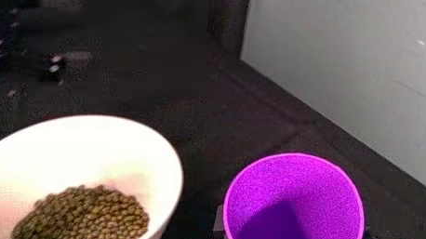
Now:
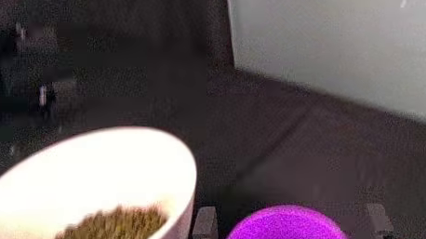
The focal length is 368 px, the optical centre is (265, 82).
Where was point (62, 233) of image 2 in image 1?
[43, 200]
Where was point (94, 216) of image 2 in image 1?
[76, 190]
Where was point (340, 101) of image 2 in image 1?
[332, 130]
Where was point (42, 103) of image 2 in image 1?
[51, 70]
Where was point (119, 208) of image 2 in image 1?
[100, 189]
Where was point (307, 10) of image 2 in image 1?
[326, 19]
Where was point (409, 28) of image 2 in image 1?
[418, 67]
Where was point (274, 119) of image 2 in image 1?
[266, 131]
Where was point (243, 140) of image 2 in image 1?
[231, 145]
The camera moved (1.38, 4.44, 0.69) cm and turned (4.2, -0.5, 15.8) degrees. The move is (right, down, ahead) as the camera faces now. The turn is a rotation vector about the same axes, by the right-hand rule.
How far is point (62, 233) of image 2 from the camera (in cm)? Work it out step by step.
Same point in image 1: (43, 200)
Lens distortion: small
Without the rotation = (43, 200) rotated by (-4.2, 0.5, -15.8) degrees = (85, 287)
Disparity in y = 287 − 233 = 54 px
Pixels from centre = 287 − 82 = 205 px
Depth = (focal length × move down − pixels from centre × move ahead) / disparity = (368 × 4.44 − 205 × 0.69) / 54 = (1633.92 − 141.45) / 54 = 1492.47 / 54 = 27.6 cm
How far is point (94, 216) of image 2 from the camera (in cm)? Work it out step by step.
Same point in image 1: (76, 190)
Lens distortion: small
Without the rotation = (76, 190) rotated by (-4.2, 0.5, -15.8) degrees = (116, 268)
Disparity in y = 268 − 216 = 52 px
Pixels from centre = 268 − 82 = 186 px
Depth = (focal length × move down − pixels from centre × move ahead) / disparity = (368 × 4.44 − 186 × 0.69) / 52 = (1633.92 − 128.34) / 52 = 1505.58 / 52 = 29.0 cm
